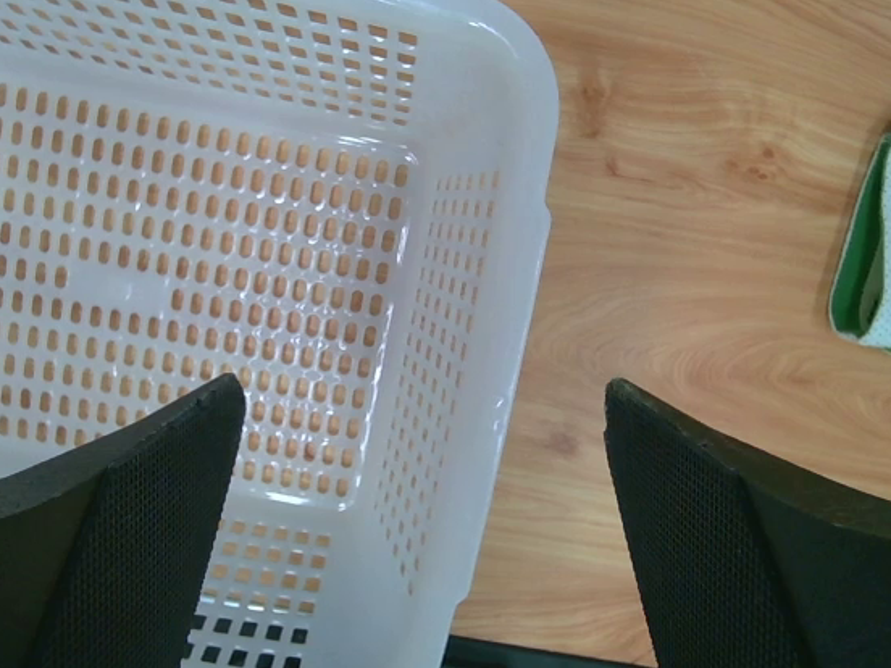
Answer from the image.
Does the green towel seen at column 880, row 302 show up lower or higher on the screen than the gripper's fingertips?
higher
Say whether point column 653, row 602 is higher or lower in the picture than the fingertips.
lower
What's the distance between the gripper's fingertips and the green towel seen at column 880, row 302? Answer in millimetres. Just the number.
258
